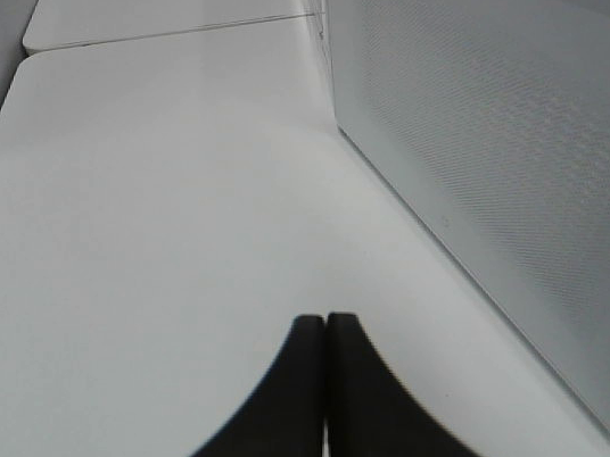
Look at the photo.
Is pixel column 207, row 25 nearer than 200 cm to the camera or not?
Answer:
yes
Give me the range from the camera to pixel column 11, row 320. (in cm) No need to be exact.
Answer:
I'd say 45 cm.
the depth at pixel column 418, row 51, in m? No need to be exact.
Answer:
It's about 0.36 m away.
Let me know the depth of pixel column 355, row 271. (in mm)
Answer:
Roughly 442 mm.
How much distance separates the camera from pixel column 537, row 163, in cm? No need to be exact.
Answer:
The camera is 30 cm from pixel column 537, row 163.
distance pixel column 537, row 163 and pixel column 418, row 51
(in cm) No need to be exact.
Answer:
It comes to 11 cm.
